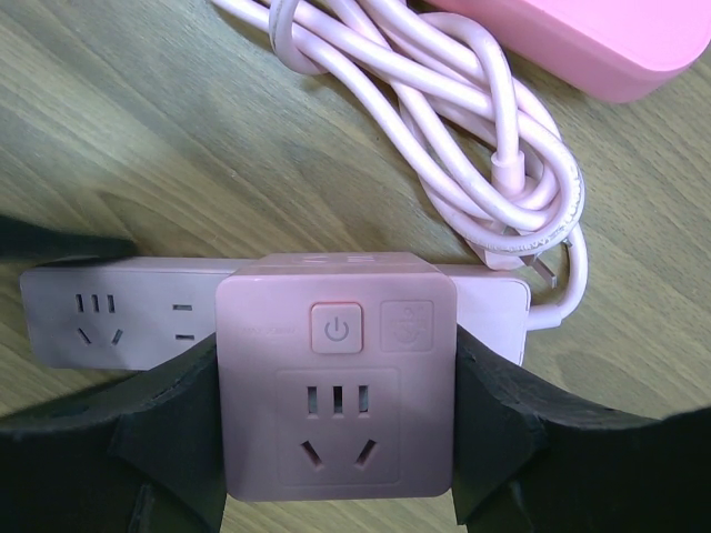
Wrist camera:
Prompt: For this image, is the spot at pixel <499, 419> less than 1 inch away from the camera?
Response: no

Prompt: Camera distance of the spot at pixel <69, 352>? Answer in inches. Roughly is fine. Reply in plain English.
Response: It's 7 inches away.

Prompt: Along the viewing direction, how far away is the spot at pixel <387, 473>? Answer in inches. Roughly is fine. Reply in plain English.
Response: I'd estimate 4 inches.

Prompt: What's the distance from my viewpoint to the spot at pixel <26, 249>? Answer in inches. Roughly is fine. Reply in plain English.
Response: 5 inches or so.

